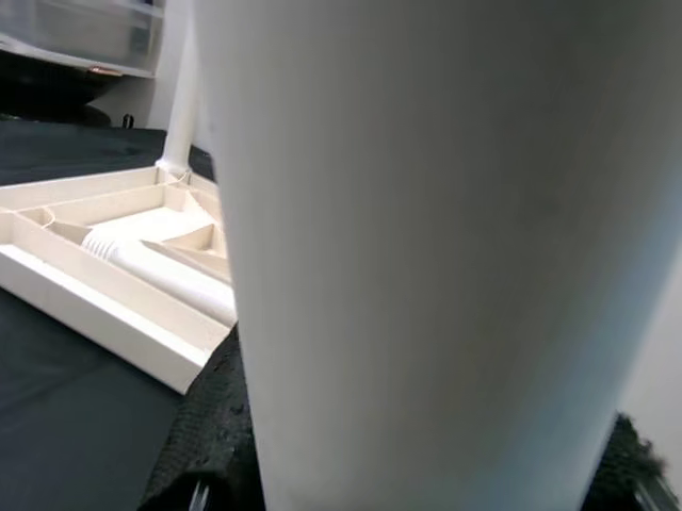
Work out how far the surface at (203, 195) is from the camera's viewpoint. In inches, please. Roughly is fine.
About 24 inches

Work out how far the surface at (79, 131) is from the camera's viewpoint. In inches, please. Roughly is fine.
About 29 inches

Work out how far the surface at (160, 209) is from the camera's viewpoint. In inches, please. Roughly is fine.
About 23 inches

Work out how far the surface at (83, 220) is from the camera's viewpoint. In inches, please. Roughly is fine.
About 18 inches

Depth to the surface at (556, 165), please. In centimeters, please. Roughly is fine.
About 4 centimeters

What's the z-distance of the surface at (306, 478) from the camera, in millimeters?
About 61 millimeters

